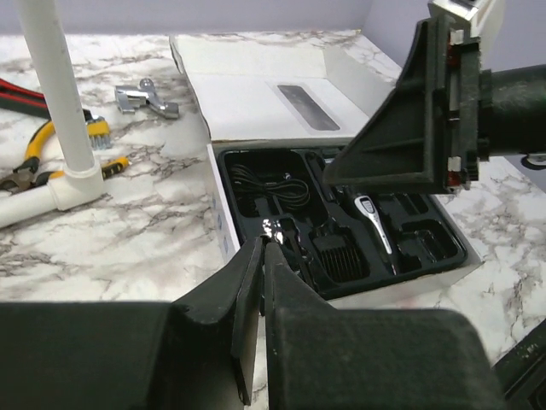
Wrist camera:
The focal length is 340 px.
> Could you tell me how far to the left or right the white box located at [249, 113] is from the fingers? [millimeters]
28 mm to the left
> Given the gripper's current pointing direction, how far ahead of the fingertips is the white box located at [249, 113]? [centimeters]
Approx. 30.6 cm
